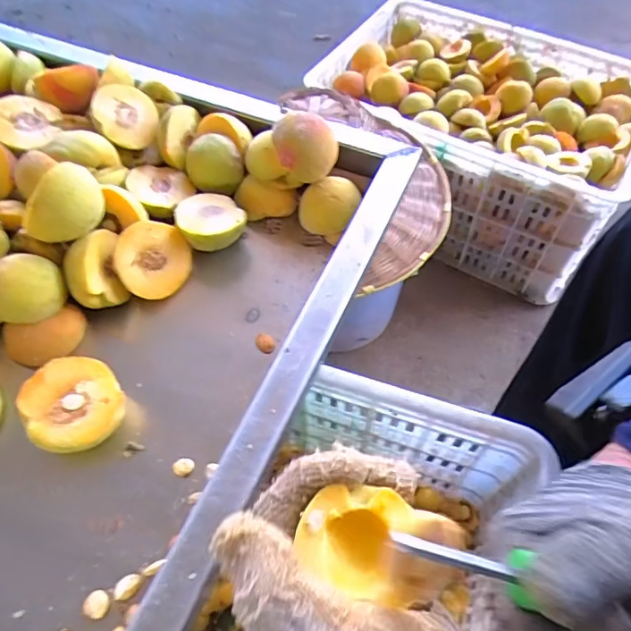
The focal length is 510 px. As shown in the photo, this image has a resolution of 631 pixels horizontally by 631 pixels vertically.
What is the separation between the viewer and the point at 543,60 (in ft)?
3.146

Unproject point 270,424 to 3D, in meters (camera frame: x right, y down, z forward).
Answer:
(-0.028, 0.068, 0.323)

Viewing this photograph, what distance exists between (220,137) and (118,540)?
0.336 meters

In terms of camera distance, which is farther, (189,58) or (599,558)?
(189,58)

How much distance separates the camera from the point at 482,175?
77.0 cm

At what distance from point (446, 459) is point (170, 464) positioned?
0.355 m

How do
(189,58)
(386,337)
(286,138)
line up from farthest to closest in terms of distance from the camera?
(189,58) > (386,337) > (286,138)

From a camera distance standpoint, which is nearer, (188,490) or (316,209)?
(188,490)

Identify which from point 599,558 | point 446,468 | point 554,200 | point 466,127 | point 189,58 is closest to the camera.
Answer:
point 599,558

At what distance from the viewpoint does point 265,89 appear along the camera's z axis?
1335 mm

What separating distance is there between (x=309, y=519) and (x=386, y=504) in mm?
35

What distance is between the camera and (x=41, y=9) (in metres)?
1.404

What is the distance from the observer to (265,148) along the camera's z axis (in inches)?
17.47

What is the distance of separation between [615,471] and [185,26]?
4.751 feet

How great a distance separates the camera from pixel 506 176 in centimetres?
74.7

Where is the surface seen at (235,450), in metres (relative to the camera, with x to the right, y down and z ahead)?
(-0.049, 0.082, 0.315)

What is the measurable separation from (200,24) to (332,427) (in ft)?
3.900

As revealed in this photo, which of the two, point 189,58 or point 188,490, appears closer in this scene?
point 188,490

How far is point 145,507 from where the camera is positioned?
34.9 cm

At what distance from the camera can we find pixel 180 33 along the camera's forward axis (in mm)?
1318

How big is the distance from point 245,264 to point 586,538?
13.33 inches

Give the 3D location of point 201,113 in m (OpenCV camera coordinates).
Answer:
(-0.114, -0.204, 0.507)

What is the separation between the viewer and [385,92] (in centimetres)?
87.6
